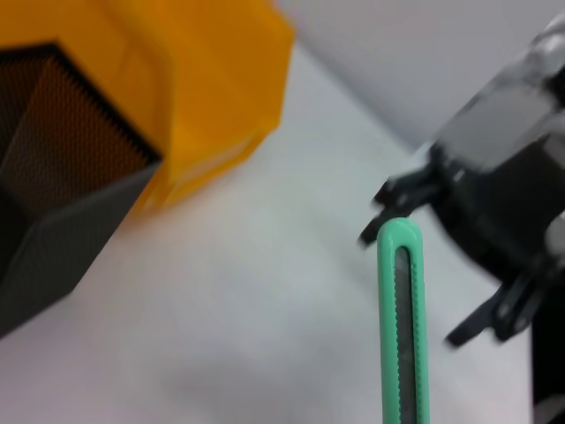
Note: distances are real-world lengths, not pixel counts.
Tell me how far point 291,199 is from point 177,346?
20.0 cm

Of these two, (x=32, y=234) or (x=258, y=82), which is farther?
(x=258, y=82)

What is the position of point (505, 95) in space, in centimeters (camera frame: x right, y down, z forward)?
(94.2, -48.8, 223.7)

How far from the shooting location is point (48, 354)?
26.8 cm

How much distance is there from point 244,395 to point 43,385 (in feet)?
0.37

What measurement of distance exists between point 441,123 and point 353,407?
1.581ft

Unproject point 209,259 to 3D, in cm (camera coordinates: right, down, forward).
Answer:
(-4.6, 3.1, 37.3)

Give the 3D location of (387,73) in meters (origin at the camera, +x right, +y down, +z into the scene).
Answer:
(0.148, -0.189, 0.726)

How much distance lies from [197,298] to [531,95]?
219.7 cm

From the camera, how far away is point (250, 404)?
1.046 ft

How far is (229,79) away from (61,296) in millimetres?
208

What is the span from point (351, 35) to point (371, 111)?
10.4cm

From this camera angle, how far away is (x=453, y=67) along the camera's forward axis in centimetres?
69.7

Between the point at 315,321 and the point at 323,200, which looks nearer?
the point at 315,321

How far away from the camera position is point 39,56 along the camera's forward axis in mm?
234

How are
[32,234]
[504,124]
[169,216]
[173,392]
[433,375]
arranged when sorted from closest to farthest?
[32,234]
[173,392]
[169,216]
[433,375]
[504,124]

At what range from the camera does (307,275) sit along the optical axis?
0.42 m

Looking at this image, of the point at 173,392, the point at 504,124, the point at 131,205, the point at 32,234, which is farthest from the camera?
the point at 504,124

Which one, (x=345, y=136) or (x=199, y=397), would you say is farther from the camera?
(x=345, y=136)

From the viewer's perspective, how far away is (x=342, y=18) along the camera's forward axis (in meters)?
0.71

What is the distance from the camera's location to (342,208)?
520 mm

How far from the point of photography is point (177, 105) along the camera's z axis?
0.43 m

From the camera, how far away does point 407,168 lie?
66.9 cm
